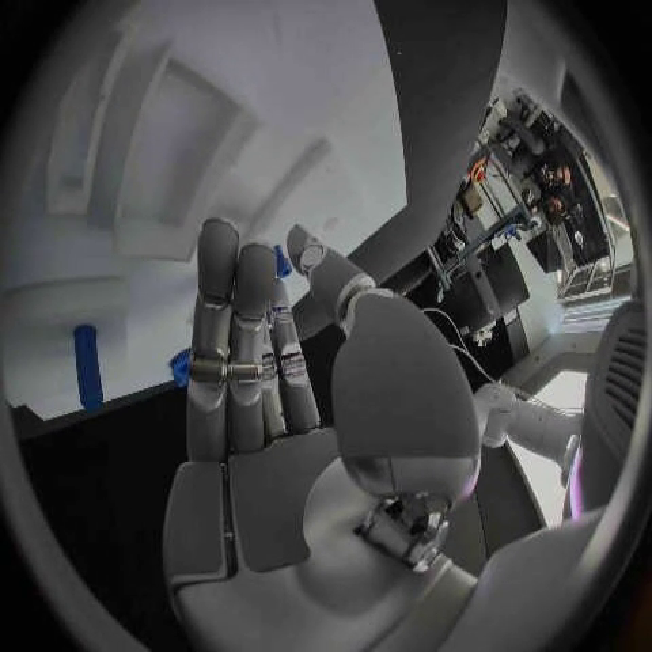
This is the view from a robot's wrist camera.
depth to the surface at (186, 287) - 11.7 centimeters
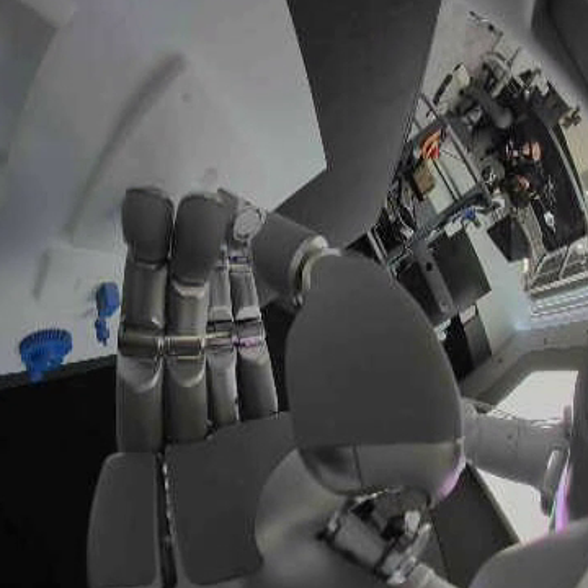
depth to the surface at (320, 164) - 19.6 centimeters
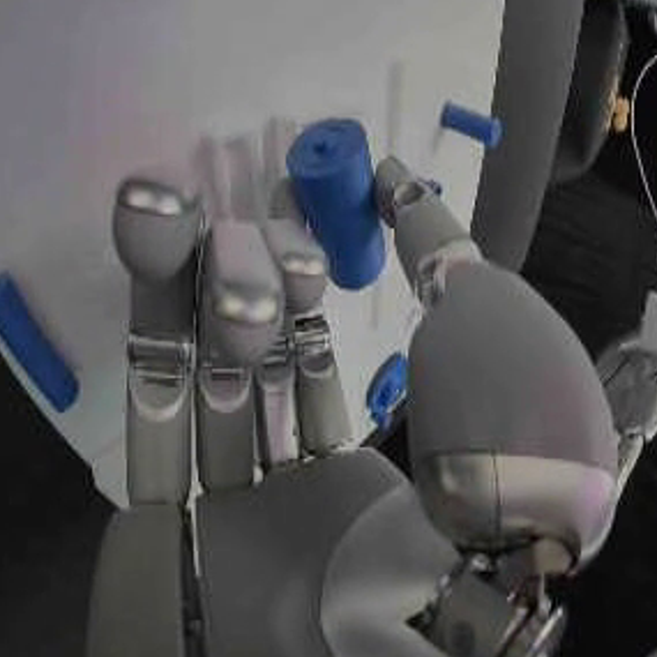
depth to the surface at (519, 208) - 47.5 centimeters
